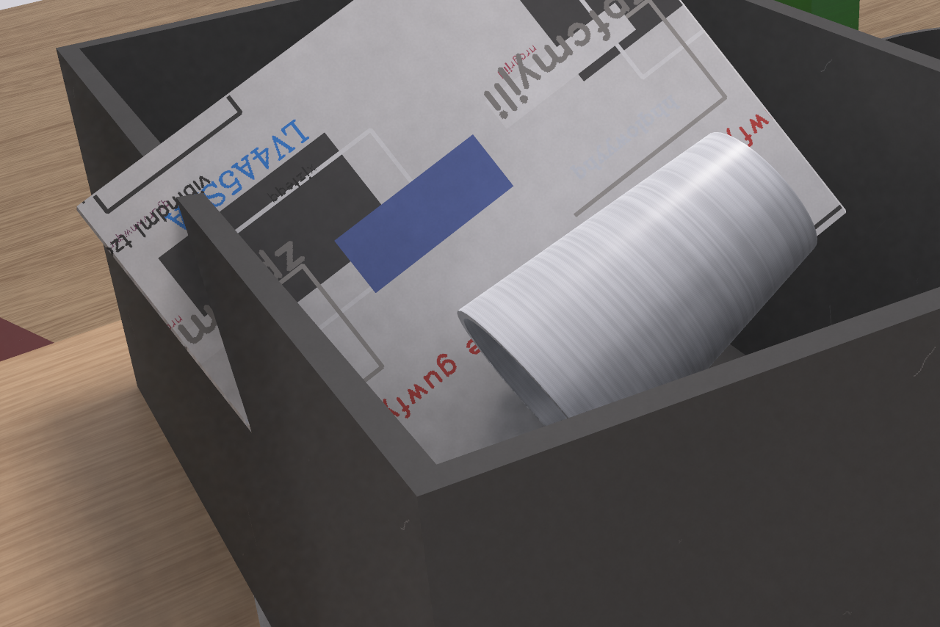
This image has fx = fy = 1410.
Relative to the camera, the spot at (817, 161) sits at a depth of 55.7 centimetres.
Relative to the camera, the cup located at (645, 283) sits at a depth of 39.3 centimetres.
Relative to the camera, the spot at (260, 226) sits at a depth of 44.7 centimetres.
Relative to the camera, the spot at (497, 145) sits at a depth of 45.6 centimetres.
Relative to the camera, the spot at (205, 106) sits at a depth of 63.1 centimetres.
Relative to the camera, the spot at (175, 401) sits at a depth of 57.8 centimetres.
